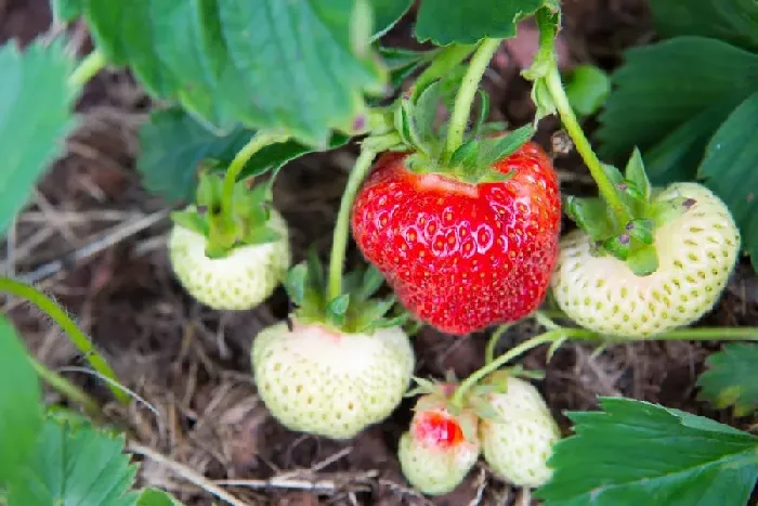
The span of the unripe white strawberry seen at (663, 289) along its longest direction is 1.3 inches.
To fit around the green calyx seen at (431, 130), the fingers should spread 1.0 inches.
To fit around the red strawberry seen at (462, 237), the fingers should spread 1.4 inches.
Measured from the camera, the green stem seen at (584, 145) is 9.1 inches away.
